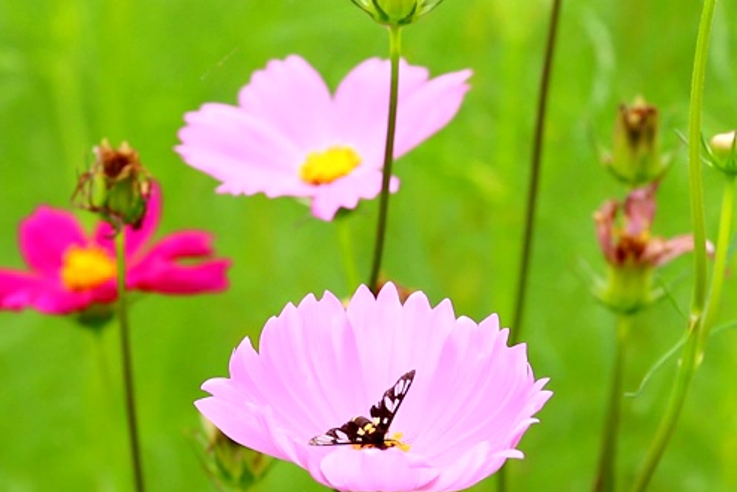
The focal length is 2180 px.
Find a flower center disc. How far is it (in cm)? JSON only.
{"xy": [329, 164], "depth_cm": 46.8}
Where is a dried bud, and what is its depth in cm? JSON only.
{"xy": [633, 251], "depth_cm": 44.7}
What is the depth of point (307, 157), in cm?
47.7
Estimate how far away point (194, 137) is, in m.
0.461
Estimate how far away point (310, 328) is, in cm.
36.8
